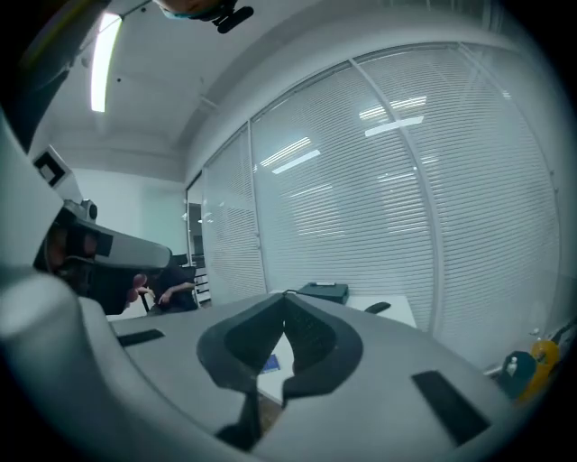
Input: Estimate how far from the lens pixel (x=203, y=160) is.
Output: 1.74 m
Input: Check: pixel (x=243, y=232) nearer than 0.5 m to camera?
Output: no
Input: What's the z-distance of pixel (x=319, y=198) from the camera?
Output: 0.75 m
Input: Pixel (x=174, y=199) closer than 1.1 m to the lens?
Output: no
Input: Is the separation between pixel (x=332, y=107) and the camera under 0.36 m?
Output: no
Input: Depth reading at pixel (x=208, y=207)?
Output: 1.58 m
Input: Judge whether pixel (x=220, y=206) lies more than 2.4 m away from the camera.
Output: no
